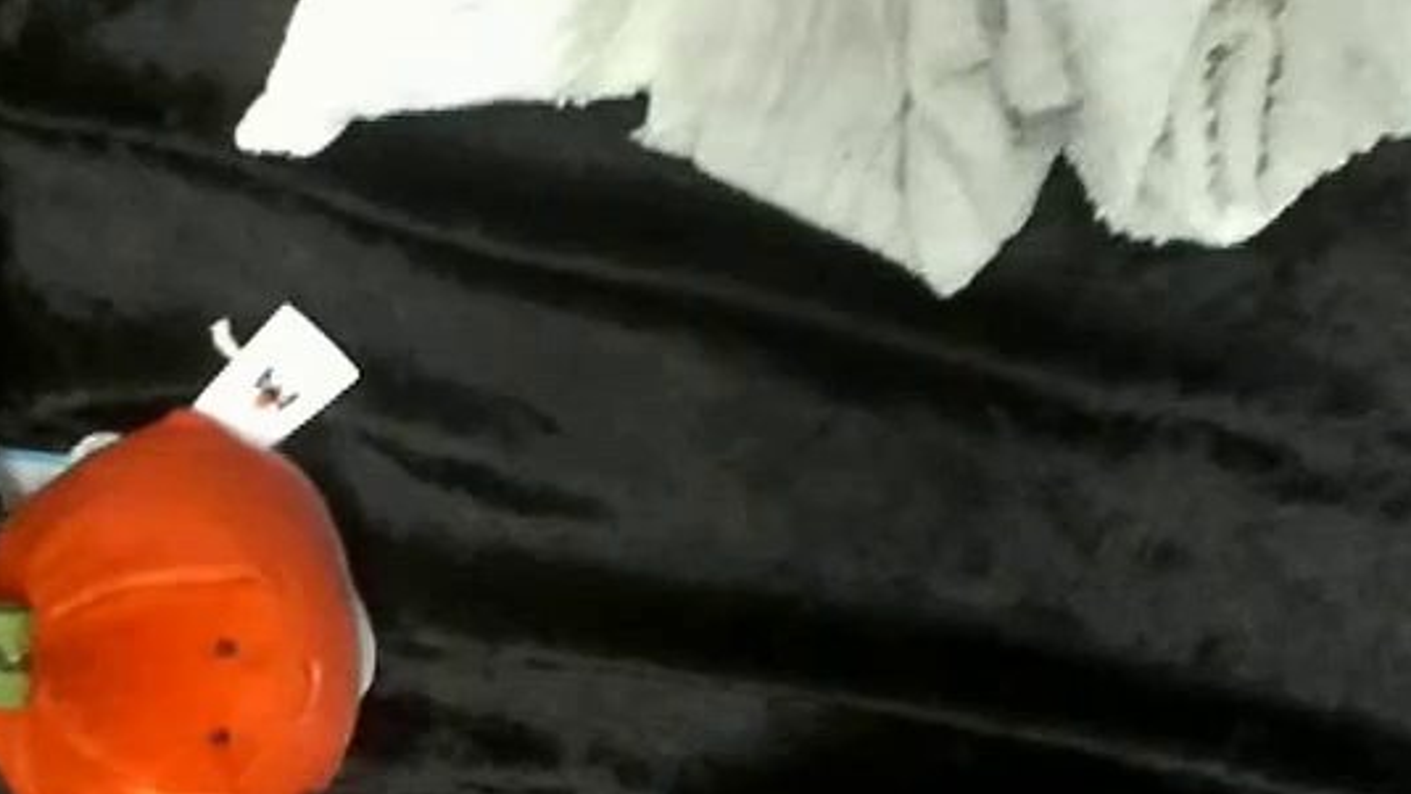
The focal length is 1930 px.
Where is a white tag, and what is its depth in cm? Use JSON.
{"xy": [283, 378], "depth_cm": 36.7}
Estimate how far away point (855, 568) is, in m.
0.39
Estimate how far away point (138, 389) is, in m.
0.37
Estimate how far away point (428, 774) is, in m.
0.41
